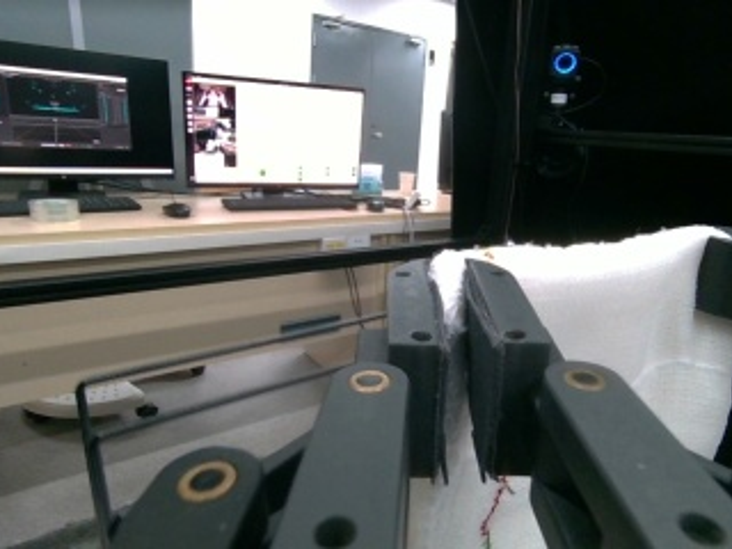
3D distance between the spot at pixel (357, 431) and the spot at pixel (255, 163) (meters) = 1.73
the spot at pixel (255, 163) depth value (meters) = 1.70
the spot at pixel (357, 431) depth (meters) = 0.06
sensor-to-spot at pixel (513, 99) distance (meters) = 1.33
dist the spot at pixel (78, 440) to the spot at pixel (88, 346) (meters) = 0.52
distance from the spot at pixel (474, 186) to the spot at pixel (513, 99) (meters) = 0.26
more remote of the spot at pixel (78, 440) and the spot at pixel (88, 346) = spot at pixel (78, 440)
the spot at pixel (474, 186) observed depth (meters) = 1.44
